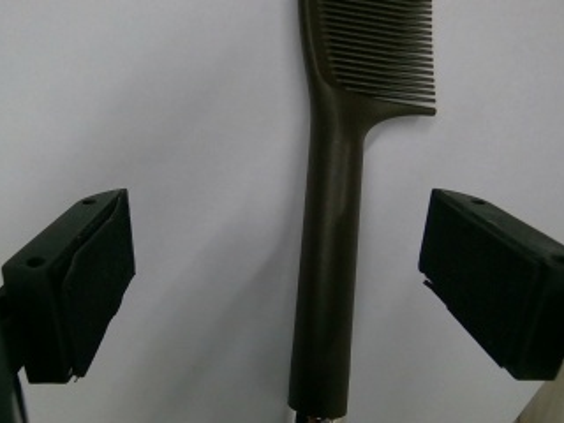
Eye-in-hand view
From where the picture was taken, the comb handle at (328, 265) is about 13 cm away.
From where the picture was taken, point (163, 231) is about 14 cm away.
From where the picture was taken, point (400, 71) is about 14 cm away.
From where the picture was taken, point (224, 258) is about 14 cm away.
From where the picture was taken, point (30, 64) is about 13 cm away.
